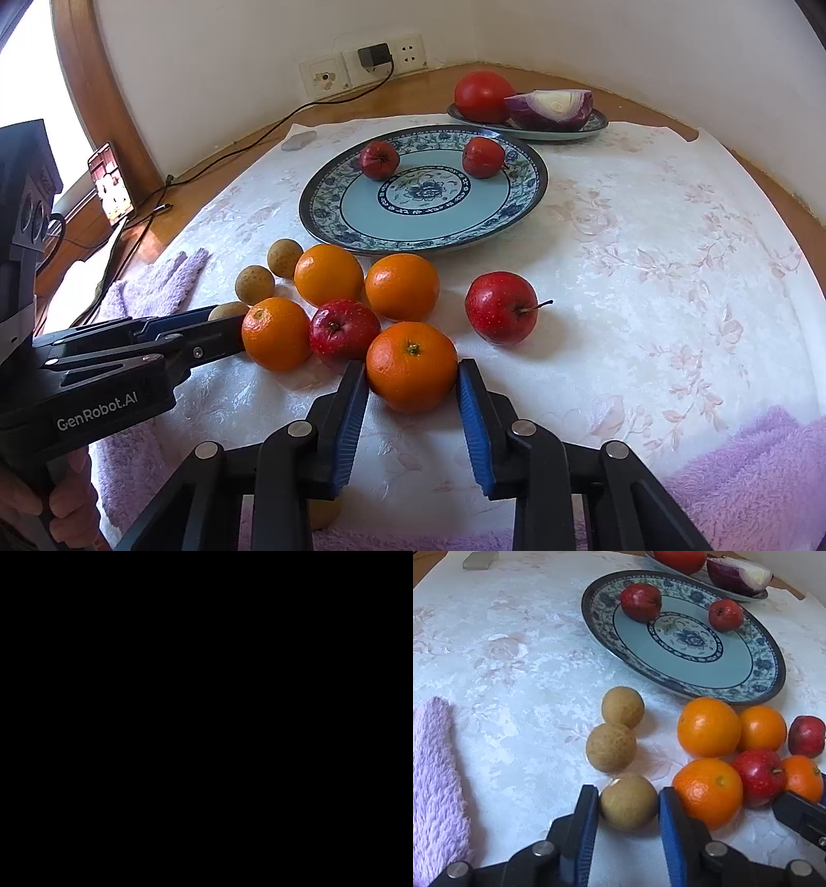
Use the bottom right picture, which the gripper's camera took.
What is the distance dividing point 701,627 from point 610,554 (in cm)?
18.2

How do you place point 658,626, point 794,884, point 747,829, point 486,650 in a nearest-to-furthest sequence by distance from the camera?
point 794,884 → point 747,829 → point 486,650 → point 658,626

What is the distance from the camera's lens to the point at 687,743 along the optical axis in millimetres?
142

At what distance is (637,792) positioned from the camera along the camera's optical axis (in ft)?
0.373

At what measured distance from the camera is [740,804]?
0.119 m

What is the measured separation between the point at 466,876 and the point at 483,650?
6.03 inches

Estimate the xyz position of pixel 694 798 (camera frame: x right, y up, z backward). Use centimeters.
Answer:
(3.2, -3.4, -11.4)

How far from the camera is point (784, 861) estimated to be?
0.413 feet

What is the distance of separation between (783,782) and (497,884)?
0.449ft

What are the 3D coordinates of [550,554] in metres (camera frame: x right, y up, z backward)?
(-0.084, 0.196, -0.294)

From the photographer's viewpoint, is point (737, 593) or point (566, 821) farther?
point (737, 593)

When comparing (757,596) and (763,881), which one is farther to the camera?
(757,596)

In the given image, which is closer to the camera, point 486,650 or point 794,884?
point 794,884

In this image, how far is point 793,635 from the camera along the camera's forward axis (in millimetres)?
296

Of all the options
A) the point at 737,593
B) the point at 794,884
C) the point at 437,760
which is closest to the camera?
the point at 794,884

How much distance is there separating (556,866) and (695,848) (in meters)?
0.042

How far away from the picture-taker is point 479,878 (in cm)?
6.7

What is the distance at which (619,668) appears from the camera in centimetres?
18.8

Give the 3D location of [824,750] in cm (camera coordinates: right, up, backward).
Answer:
(16.7, -2.5, -18.7)

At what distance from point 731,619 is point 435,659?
0.235m

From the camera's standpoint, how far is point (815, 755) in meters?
0.161

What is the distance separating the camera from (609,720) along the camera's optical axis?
148mm

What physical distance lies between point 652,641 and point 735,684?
71 mm
